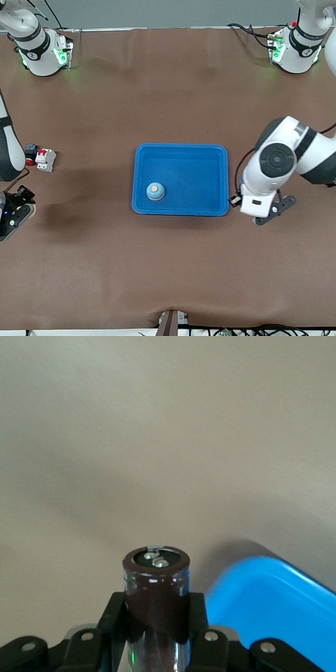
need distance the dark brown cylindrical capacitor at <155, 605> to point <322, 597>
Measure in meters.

0.168 m

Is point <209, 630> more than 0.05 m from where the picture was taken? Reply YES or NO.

YES

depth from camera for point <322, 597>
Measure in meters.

0.249 m

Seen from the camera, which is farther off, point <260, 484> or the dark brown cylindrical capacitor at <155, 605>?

Point <260, 484>

